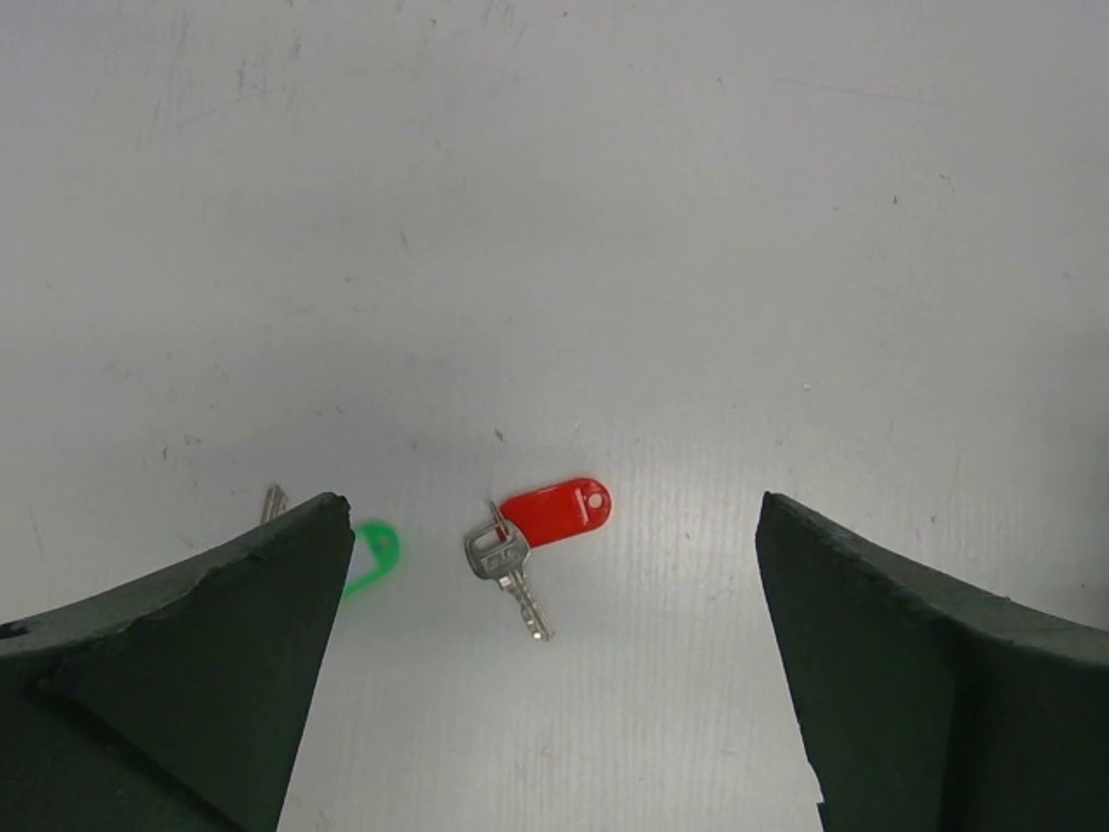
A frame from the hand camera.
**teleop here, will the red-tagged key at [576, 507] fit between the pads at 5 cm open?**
Yes

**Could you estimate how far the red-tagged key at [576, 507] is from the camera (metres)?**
0.279 m

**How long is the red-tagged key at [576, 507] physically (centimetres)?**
4.1 cm

